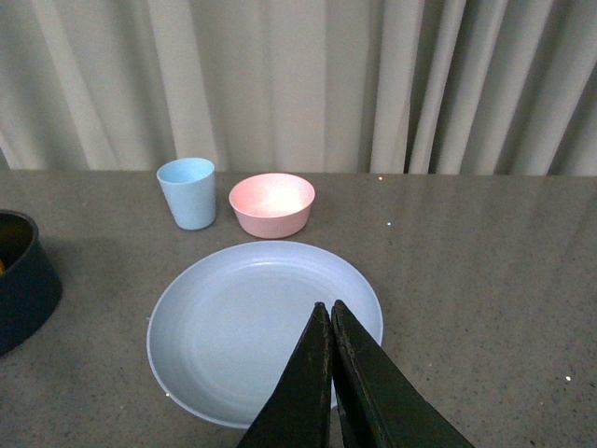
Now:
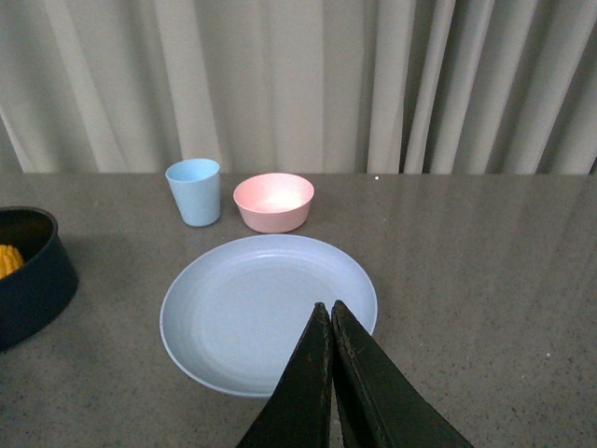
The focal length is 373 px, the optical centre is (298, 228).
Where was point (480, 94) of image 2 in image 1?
[491, 92]
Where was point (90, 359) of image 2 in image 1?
[70, 379]
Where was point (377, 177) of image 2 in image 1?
[381, 178]
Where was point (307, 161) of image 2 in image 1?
[307, 161]
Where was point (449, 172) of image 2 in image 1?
[456, 172]
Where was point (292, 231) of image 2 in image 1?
[291, 237]
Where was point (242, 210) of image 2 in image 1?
[239, 213]
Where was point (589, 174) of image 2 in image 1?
out of view
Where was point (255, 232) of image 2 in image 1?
[251, 237]
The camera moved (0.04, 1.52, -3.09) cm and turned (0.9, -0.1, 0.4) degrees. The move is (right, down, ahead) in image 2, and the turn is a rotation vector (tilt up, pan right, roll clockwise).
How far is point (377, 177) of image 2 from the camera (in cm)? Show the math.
Same point in image 1: (381, 178)
Lens distortion: small
Without the rotation = (381, 178) rotated by (-0.9, 0.1, -0.4) degrees = (381, 183)
Parallax in y = 183 − 177 = 6 px, too small to triangulate
Estimated depth ≈ 70.2 cm
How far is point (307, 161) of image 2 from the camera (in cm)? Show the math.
Same point in image 1: (307, 161)
Lens distortion: small
Without the rotation = (307, 161) rotated by (-0.9, 0.1, -0.4) degrees = (307, 167)
Parallax in y = 167 − 161 = 6 px, too small to triangulate
Estimated depth ≈ 70.2 cm
